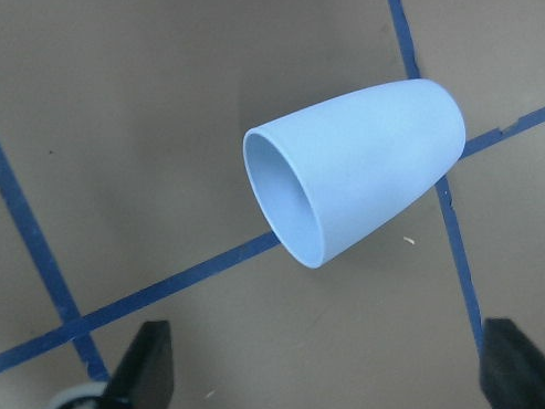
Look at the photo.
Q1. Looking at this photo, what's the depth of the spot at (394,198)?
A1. roughly 0.254m

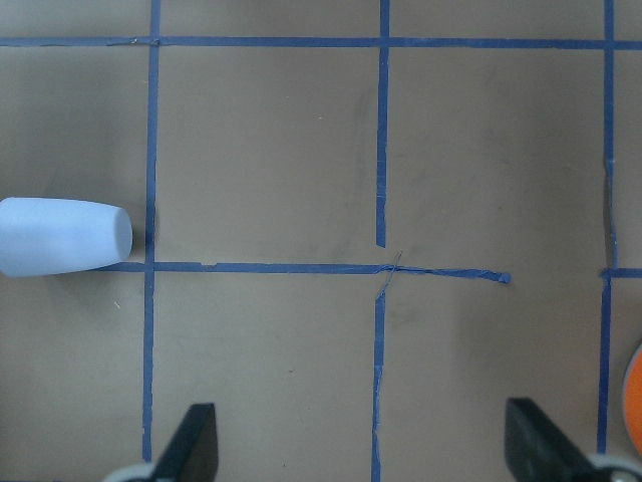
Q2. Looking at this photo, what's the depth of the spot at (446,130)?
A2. roughly 0.488m

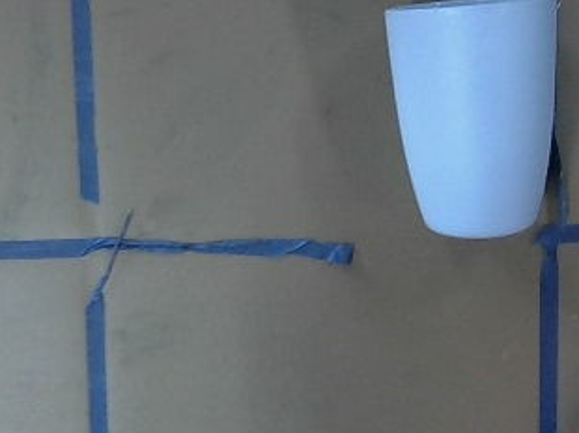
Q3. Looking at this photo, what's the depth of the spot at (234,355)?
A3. roughly 0.465m

